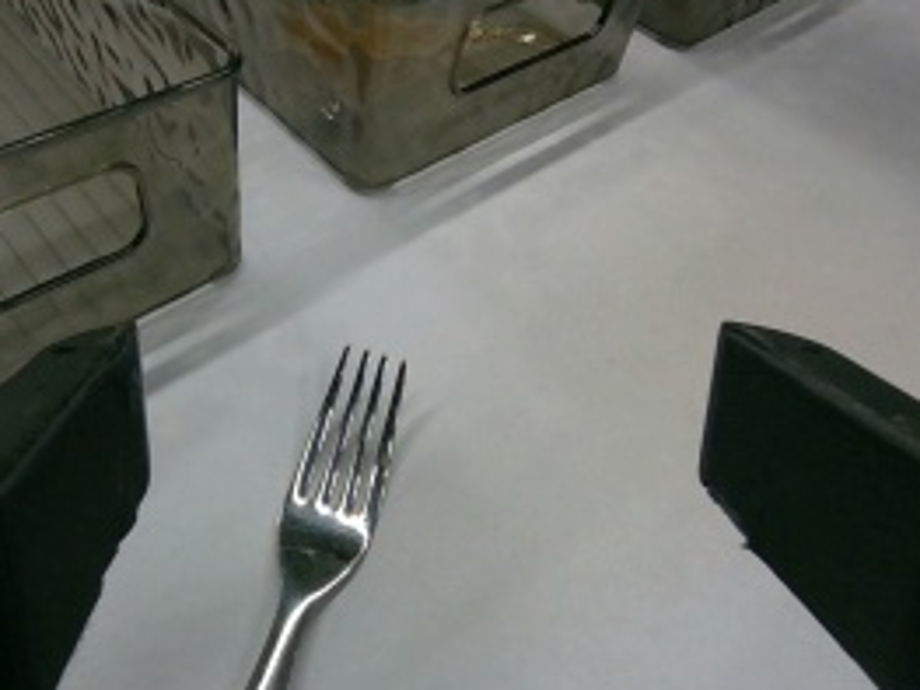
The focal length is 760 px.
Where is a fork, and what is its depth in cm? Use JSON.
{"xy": [334, 499], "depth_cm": 19.9}
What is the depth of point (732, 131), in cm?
32.0
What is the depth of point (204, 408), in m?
0.214
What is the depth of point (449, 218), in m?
0.271
